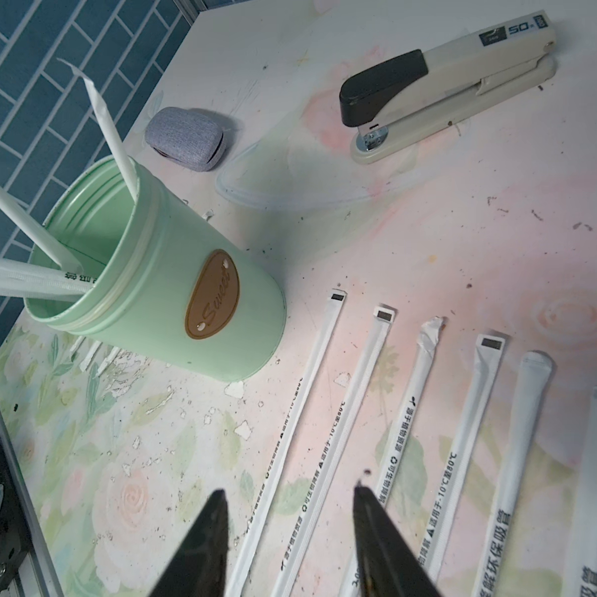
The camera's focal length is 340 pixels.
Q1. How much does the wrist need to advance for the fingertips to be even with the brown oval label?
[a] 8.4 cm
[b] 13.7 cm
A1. [b]

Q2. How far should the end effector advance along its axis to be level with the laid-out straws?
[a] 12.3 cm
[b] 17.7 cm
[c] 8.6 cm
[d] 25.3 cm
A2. [c]

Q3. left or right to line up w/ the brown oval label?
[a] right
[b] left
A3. [b]

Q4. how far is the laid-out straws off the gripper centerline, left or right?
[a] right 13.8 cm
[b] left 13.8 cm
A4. [a]

